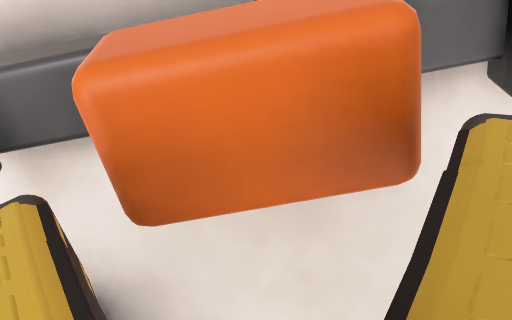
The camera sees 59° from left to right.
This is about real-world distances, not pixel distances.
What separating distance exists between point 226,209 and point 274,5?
0.197 feet

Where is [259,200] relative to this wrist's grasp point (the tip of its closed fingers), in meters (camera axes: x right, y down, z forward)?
(0.001, -0.002, 0.016)

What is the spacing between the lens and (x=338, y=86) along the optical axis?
11.5cm

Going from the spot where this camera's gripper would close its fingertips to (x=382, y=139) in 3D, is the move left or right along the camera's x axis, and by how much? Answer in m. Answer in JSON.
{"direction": "right", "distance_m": 0.034}

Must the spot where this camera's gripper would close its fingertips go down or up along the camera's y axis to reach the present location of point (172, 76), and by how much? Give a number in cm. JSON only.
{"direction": "up", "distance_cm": 3.4}

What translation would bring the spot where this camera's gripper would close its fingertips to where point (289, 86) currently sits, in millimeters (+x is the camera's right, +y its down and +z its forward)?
(8, -32, -3)

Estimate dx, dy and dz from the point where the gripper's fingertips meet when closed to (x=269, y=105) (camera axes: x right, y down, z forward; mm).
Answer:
(3, -27, -1)

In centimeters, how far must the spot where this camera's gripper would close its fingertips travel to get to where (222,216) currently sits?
13.2

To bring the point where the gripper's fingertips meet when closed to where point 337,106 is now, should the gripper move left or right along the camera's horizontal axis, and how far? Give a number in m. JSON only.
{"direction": "right", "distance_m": 0.021}

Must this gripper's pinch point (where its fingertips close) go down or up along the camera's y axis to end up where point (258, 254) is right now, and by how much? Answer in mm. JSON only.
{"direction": "down", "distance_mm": 41}

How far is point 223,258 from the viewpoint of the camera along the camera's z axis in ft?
0.867

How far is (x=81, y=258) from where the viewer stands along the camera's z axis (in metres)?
0.261

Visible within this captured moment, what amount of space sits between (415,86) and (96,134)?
0.084m

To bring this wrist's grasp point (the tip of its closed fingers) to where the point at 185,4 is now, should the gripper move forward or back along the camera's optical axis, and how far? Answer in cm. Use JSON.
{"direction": "forward", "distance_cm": 7.0}

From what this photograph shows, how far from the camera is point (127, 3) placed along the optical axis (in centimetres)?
18.7

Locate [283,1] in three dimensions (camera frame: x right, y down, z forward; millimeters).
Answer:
(8, -45, 129)

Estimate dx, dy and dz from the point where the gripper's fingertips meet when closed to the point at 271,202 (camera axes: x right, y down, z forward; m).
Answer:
(0.005, -0.001, 0.017)

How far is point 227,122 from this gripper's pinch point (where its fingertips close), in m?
0.024

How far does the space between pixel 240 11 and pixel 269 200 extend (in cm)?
5.5

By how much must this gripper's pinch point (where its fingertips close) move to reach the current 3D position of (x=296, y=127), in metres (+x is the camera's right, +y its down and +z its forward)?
(0.011, -0.022, 0.003)
